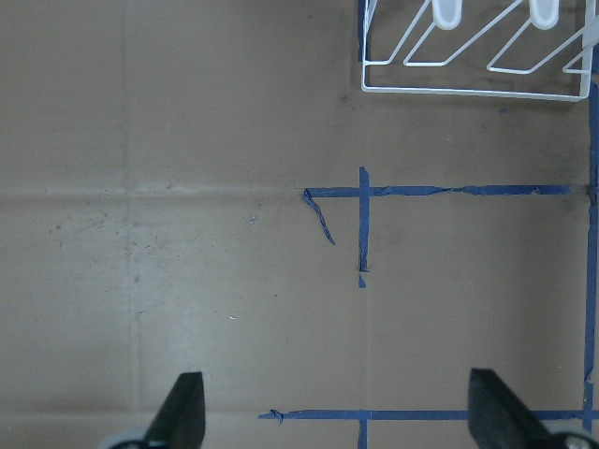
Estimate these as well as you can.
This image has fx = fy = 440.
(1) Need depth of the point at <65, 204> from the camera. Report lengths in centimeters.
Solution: The camera sees the point at <65, 204> at a depth of 46.6cm.
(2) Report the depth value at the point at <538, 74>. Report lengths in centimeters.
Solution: From the lens, the point at <538, 74> is about 44.5cm away.
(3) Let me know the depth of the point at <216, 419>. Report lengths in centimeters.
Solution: The distance between the lens and the point at <216, 419> is 47.1cm.
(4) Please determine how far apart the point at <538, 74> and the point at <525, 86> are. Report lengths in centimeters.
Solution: In the real scene, the point at <538, 74> and the point at <525, 86> are separated by 1.8cm, point to point.
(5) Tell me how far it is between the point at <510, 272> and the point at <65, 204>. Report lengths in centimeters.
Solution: The 3D distance between the point at <510, 272> and the point at <65, 204> comes to 47.8cm.
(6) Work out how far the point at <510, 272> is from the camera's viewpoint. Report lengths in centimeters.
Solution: In this image, the depth of the point at <510, 272> is roughly 45.5cm.
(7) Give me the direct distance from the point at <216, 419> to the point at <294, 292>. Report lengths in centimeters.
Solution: A string stretched from the point at <216, 419> to the point at <294, 292> would measure 16.3cm.
